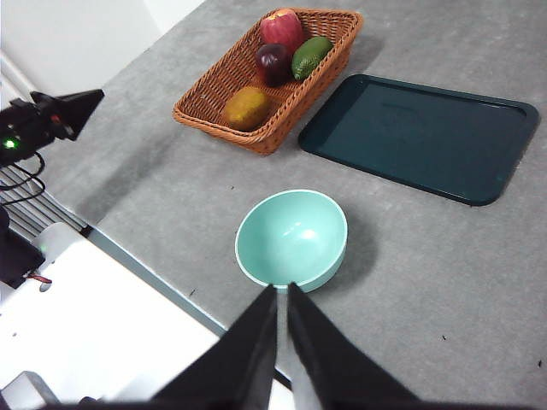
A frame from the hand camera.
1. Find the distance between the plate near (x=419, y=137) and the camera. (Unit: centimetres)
It's about 49.3 centimetres away.
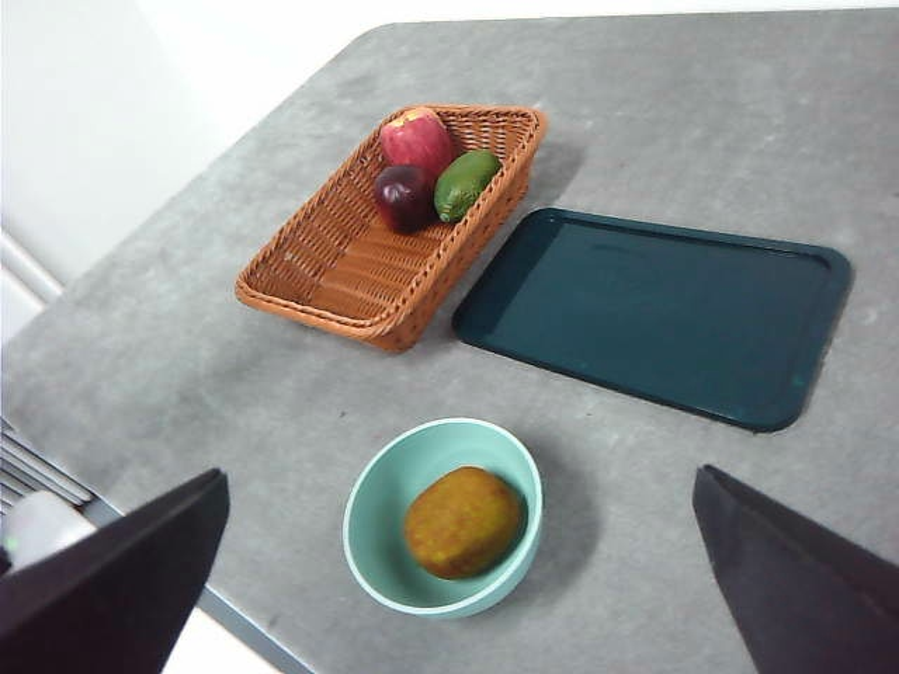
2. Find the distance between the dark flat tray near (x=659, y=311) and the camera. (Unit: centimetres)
It's about 47.5 centimetres away.
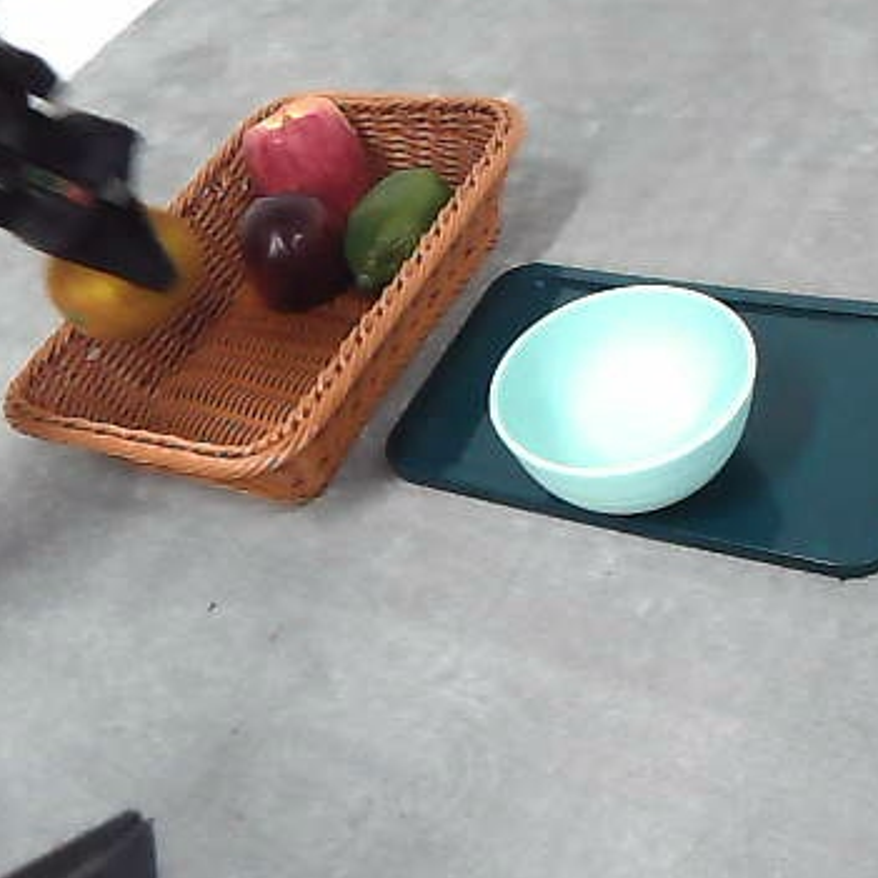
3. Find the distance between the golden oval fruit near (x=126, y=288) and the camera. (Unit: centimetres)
It's about 56.6 centimetres away.
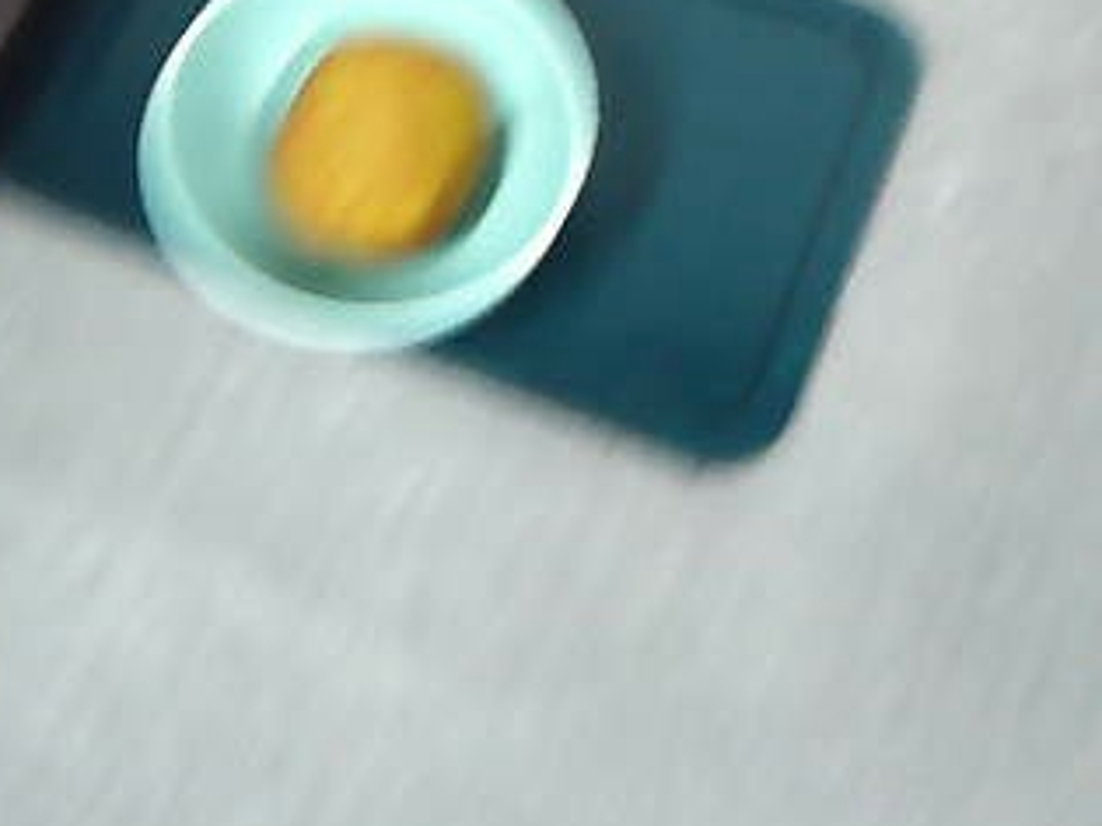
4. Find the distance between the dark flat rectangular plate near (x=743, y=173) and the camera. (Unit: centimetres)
It's about 48.3 centimetres away.
